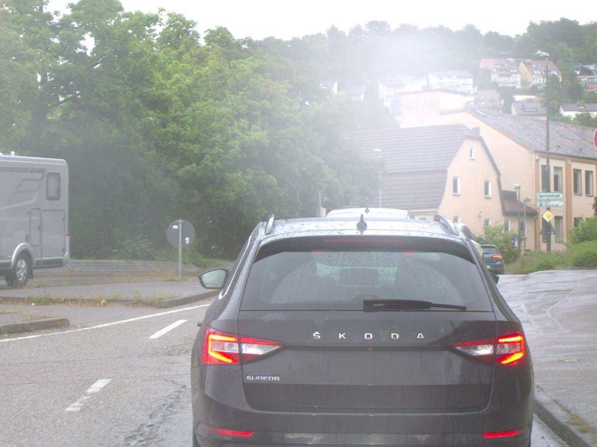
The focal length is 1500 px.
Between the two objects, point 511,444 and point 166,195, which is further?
point 166,195

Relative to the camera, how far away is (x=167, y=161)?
45.6 m

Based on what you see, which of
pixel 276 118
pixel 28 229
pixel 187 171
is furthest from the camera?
pixel 276 118

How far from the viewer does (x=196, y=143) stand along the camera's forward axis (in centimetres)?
4687

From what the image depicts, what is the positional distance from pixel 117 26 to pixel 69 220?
37.5 feet

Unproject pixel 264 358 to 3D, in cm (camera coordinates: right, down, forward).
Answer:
(-16, 61, 678)

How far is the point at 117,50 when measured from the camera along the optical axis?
40750 mm

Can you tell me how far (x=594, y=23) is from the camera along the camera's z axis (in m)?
29.4

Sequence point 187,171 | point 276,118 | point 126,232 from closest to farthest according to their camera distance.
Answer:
point 126,232 → point 187,171 → point 276,118

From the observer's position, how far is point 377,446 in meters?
6.78

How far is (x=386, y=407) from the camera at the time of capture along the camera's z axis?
6708 millimetres

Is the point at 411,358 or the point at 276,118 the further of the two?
the point at 276,118

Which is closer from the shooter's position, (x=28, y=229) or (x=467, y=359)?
(x=467, y=359)

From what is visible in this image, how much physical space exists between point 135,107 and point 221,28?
989 inches

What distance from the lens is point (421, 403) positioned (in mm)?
6669

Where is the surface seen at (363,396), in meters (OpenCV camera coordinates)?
(0.29, 0.77, 6.71)

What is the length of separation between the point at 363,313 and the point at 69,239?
2467 centimetres

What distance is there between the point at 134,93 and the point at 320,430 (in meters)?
38.8

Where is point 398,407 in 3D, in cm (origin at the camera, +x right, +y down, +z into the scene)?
(45, 82, 670)

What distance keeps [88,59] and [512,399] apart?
1436 inches

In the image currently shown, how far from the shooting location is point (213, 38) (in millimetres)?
67861

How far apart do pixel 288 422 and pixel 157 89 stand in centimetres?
3671

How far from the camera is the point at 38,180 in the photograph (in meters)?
29.8
